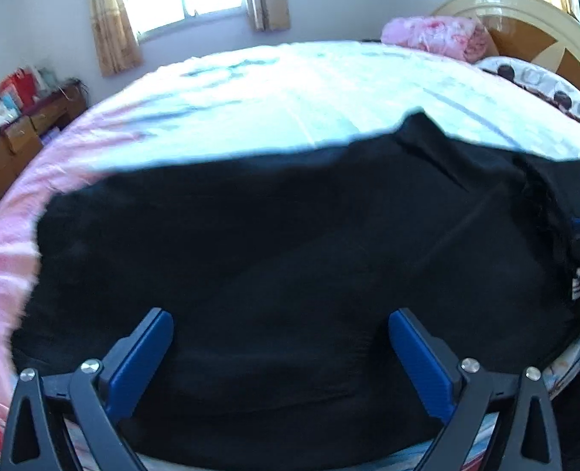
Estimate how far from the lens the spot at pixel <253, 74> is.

51.0 centimeters or so.

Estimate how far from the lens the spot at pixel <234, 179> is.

15.1 centimeters or so.

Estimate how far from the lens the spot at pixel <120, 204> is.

13.5 centimeters or so.

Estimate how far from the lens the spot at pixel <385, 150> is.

18.4 centimeters or so.

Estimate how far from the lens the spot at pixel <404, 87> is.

38.3 centimeters or so.

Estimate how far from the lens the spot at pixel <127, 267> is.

12.1 centimeters or so.

